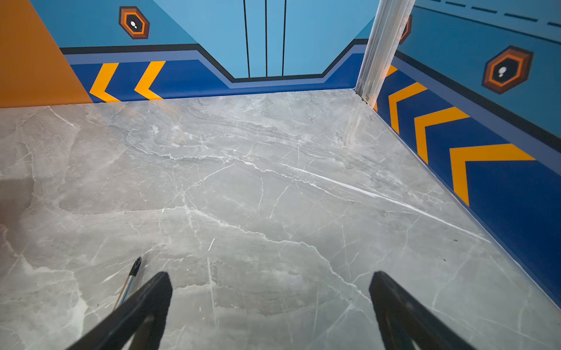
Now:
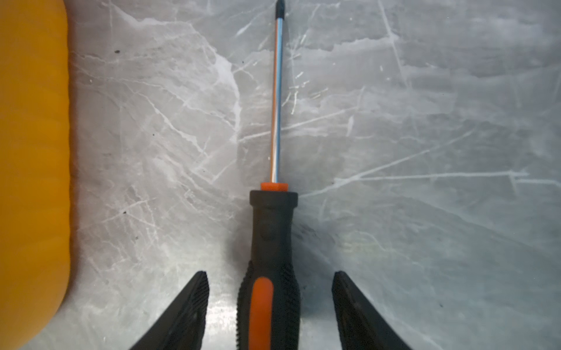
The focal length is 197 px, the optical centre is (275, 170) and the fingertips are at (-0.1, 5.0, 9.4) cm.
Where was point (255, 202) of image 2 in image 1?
out of view
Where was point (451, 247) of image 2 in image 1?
out of view
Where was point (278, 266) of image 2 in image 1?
out of view
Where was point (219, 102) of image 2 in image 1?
[58, 346]
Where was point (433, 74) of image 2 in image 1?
[235, 313]
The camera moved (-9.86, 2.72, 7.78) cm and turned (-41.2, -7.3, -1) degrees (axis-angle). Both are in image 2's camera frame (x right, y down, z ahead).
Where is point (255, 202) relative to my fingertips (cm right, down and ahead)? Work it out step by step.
Same point in image 1: out of view, so can't triangulate
Depth ≈ 9.6 cm
Right of the camera = (x - centre x) × depth / focal length = (255 - 275) × 9.6 / 197 = -1.0 cm
Down from the camera = (y - centre y) × depth / focal length = (202 - 170) × 9.6 / 197 = 1.6 cm
From the fingertips = (right, down, depth) - fingertips = (-1.0, 1.6, 9.6) - (-0.1, 5.0, 9.4) = (-0.9, -3.4, 0.2) cm
Is that point where the fingertips would close? no
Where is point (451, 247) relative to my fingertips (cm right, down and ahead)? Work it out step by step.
Same point in image 1: out of view, so can't triangulate
Depth ≈ 10.5 cm
Right of the camera ≈ 9.5 cm
Down from the camera ≈ 3.8 cm
From the fingertips = (right, down, depth) - fingertips = (9.5, 3.8, 10.5) - (-0.1, 5.0, 9.4) = (9.6, -1.2, 1.1) cm
Is that point where the fingertips would close? no
